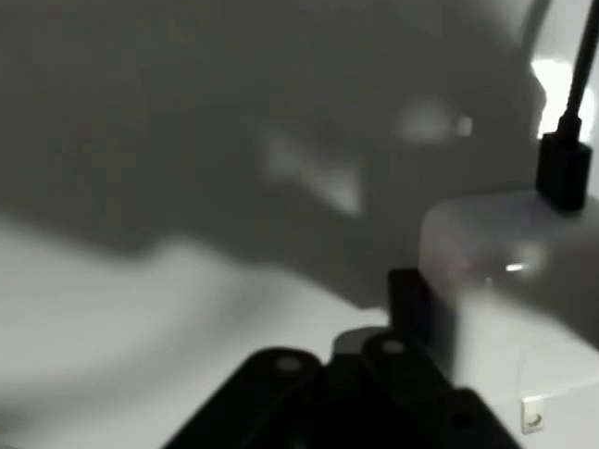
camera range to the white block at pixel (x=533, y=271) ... 137 mm
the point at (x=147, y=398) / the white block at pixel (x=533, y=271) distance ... 109 mm
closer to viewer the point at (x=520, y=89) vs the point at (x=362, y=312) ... the point at (x=520, y=89)
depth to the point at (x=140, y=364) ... 183 mm
